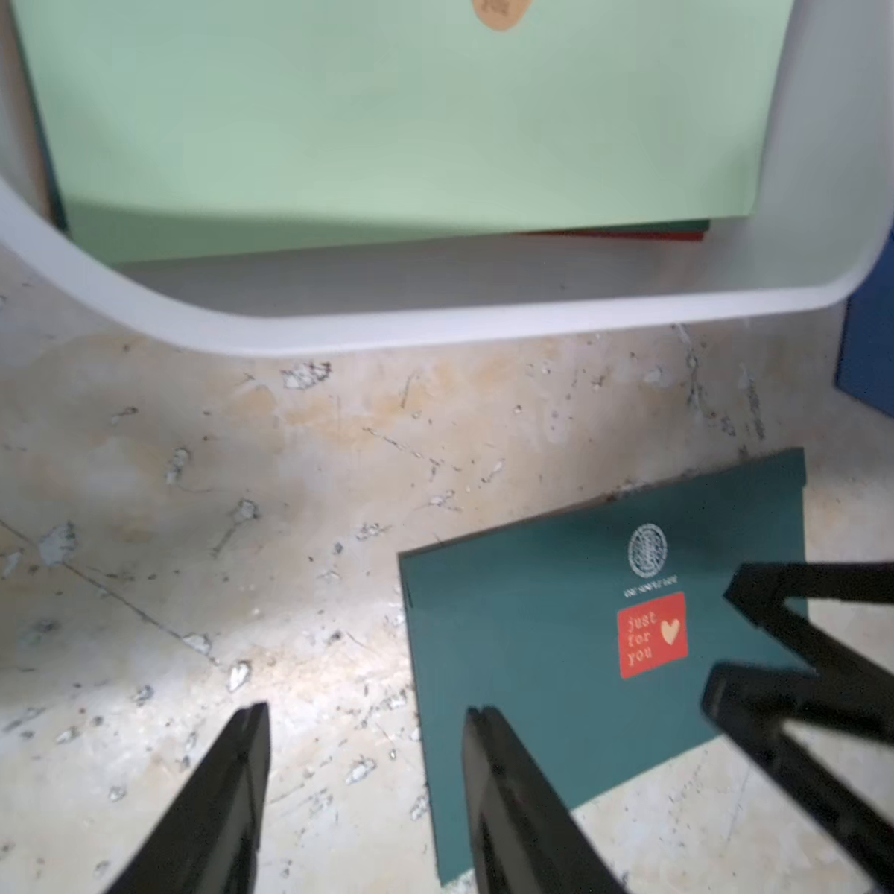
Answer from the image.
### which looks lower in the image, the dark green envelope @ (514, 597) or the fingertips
The fingertips

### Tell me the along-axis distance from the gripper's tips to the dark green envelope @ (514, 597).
Approximately 8 cm

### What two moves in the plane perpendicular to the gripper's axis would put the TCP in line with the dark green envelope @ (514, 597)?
5 cm right and 4 cm down

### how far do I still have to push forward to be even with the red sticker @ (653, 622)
Approximately 9 cm

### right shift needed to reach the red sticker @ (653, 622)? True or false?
True

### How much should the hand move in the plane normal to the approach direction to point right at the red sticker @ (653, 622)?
12 cm right and 7 cm down

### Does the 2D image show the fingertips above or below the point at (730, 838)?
Above

